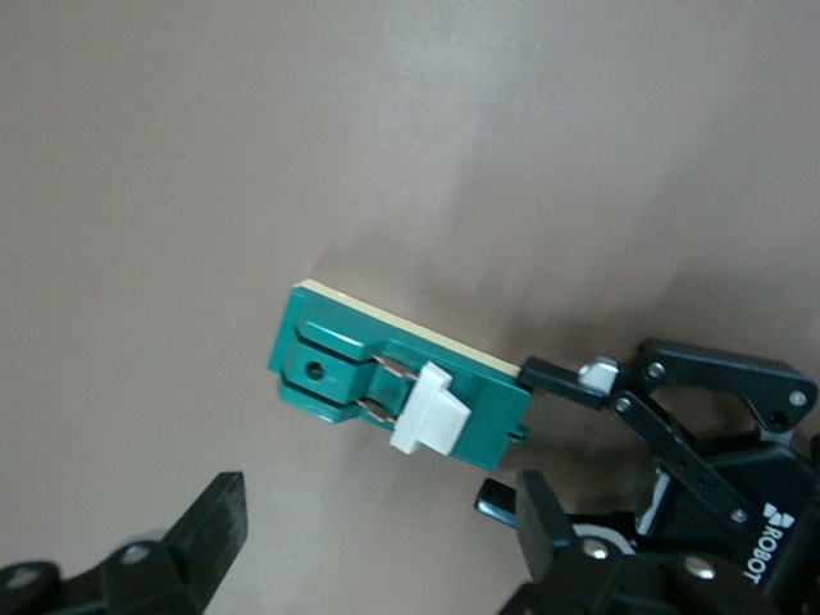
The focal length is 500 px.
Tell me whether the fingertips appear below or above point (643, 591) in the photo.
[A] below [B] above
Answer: [B]
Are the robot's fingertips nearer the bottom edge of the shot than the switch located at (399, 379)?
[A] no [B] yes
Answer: [B]
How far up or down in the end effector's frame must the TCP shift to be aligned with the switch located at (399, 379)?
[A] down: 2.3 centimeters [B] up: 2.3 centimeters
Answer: [B]
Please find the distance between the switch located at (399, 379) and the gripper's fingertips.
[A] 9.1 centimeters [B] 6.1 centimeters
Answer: [B]
